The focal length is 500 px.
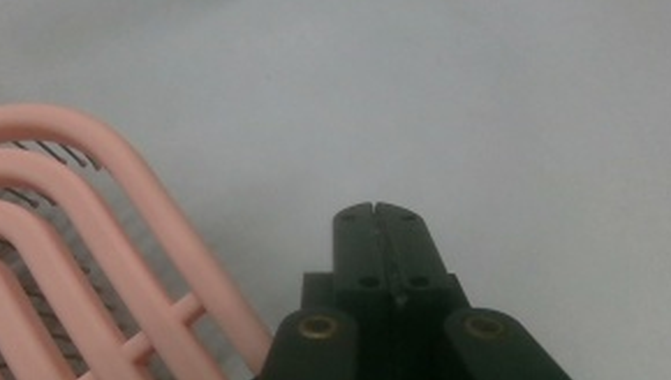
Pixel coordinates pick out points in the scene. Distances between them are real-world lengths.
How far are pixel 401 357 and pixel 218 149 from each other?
8.3 cm

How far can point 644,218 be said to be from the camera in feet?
0.55

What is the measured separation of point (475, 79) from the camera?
174mm

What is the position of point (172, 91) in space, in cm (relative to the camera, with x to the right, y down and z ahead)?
(-4.6, -2.7, 14.1)

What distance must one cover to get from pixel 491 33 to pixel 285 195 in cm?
10.3

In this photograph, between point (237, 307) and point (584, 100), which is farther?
point (584, 100)

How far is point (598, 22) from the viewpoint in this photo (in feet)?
0.68

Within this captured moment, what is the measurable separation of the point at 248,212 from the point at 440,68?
0.09m

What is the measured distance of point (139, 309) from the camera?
0.255ft

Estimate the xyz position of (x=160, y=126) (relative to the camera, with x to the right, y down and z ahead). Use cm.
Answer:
(-4.7, -1.7, 13.6)

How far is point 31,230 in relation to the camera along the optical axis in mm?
73

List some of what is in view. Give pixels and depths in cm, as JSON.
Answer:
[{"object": "brush", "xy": [8, 320], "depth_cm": 6.7}]

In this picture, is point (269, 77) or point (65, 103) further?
point (269, 77)

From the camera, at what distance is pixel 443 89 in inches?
6.63

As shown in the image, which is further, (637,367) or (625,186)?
(625,186)

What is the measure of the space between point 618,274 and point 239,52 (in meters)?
0.14

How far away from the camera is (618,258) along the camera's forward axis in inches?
6.26

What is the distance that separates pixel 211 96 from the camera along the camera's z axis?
0.472 feet
